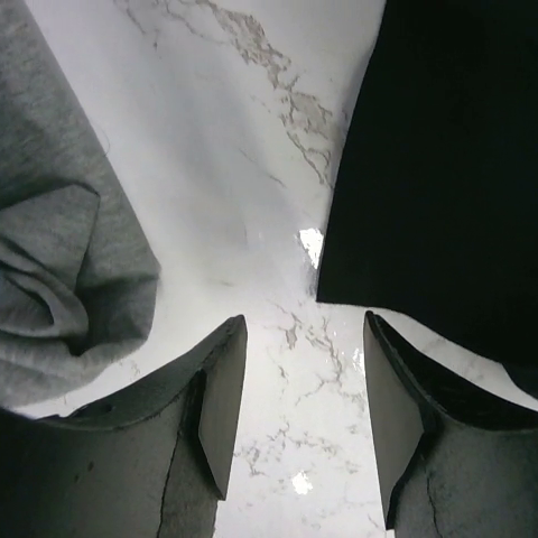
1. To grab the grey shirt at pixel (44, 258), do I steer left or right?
left
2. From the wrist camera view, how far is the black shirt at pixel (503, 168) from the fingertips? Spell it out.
nine centimetres
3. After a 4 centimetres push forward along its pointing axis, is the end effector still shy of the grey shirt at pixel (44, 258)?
nope
